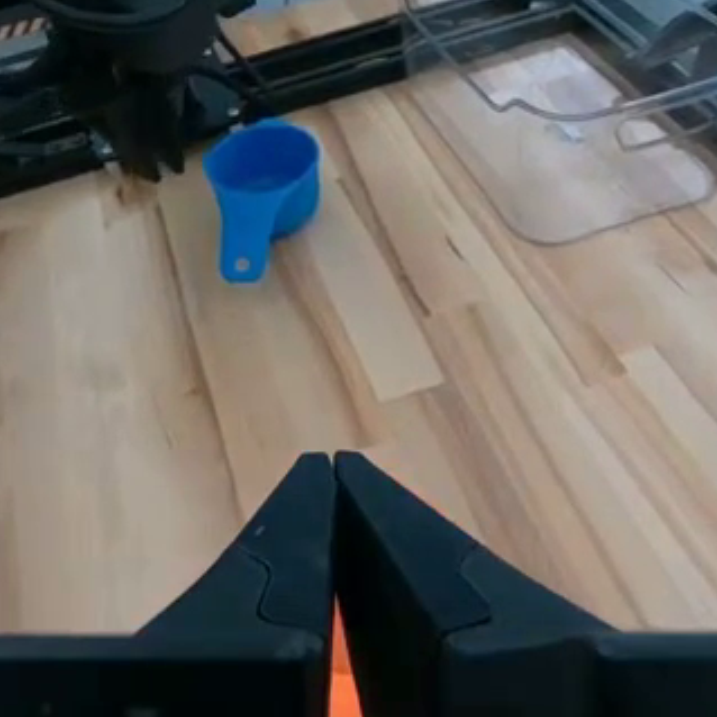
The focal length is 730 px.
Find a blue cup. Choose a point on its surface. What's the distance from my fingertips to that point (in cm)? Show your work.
Where the fingertips would meet: at (340, 480), depth ≈ 10.9 cm
Blue cup: at (261, 162), depth ≈ 53.0 cm
Ahead = object depth − fingertip depth = 53.0 − 10.9 = 42.1 cm
Right of the fingertips ≈ -1.6 cm
Down from the fingertips ≈ -15.8 cm
Distance = √(ahead² + right² + down²) = √(42.1² + (-1.6)² + (-15.8)²) = 45.0 cm
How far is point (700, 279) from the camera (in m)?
0.449
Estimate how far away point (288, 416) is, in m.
0.431
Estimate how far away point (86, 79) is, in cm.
39.4
